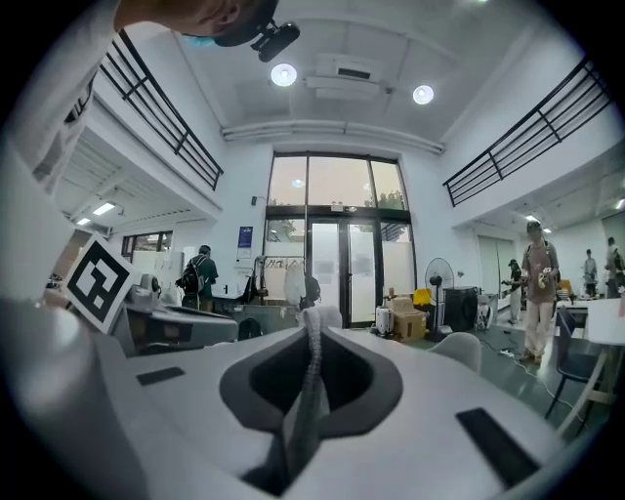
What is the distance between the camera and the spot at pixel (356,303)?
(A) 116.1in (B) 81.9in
(A) 116.1in
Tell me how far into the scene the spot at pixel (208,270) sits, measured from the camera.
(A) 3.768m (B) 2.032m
(B) 2.032m
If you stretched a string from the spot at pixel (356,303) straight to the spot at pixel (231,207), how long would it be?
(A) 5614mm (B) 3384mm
(B) 3384mm
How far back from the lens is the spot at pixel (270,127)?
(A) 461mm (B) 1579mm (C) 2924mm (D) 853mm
(C) 2924mm
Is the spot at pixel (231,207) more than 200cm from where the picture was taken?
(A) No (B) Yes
(B) Yes
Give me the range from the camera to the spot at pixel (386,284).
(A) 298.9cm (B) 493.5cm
(A) 298.9cm
